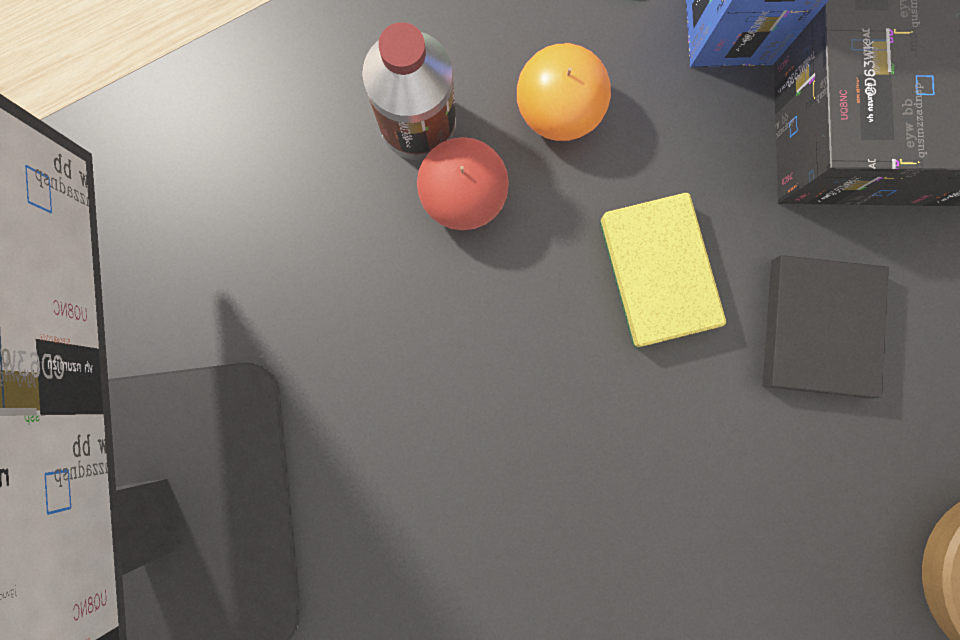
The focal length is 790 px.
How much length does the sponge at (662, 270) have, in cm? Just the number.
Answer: 10.8
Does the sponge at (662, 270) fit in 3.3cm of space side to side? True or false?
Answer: false
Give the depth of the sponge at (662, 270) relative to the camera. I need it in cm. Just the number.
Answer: 61.4
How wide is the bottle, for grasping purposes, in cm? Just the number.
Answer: 6.0
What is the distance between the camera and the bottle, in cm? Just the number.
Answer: 53.5
